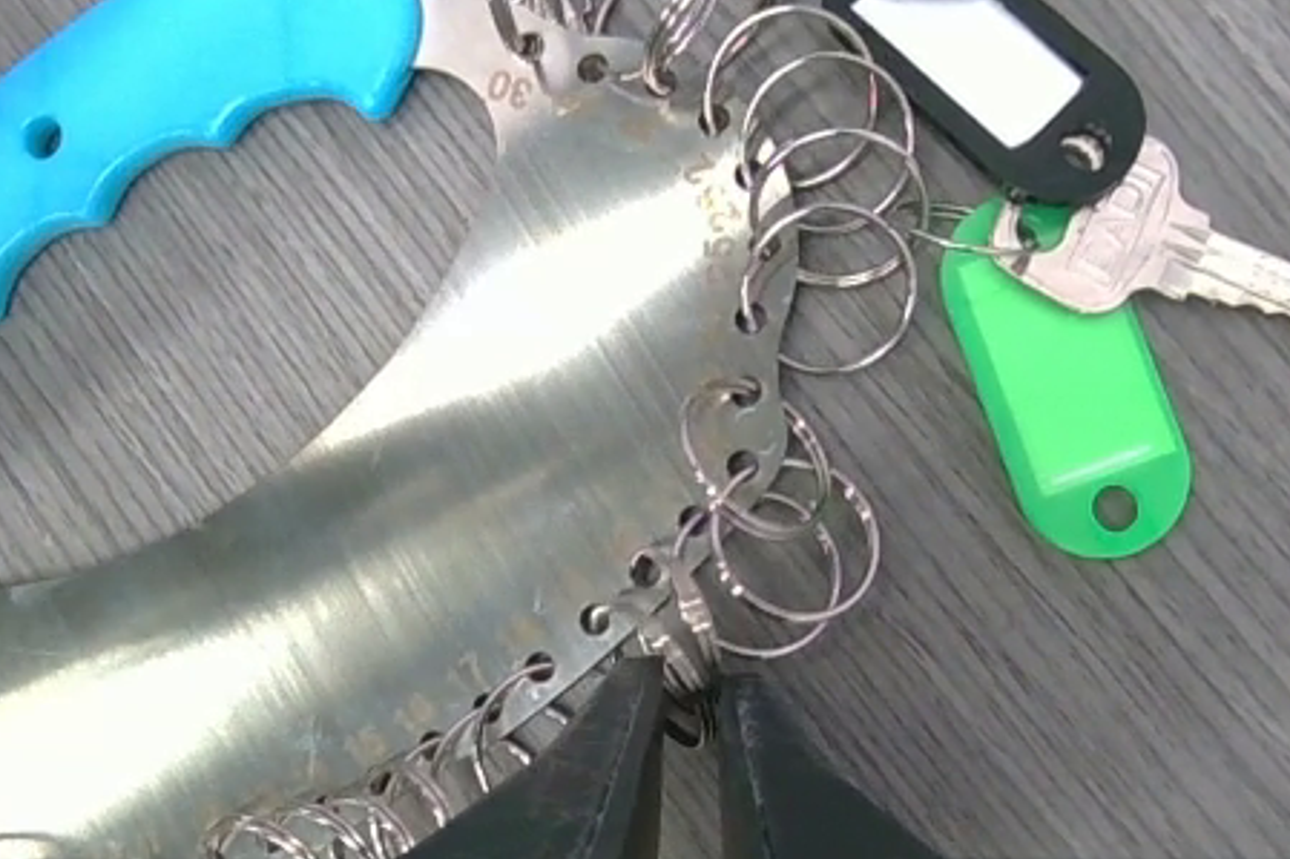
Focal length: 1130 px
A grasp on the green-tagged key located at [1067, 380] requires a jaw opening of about 21 millimetres.
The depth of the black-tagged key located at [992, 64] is 142 millimetres.
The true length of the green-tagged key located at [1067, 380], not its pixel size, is 35 millimetres.
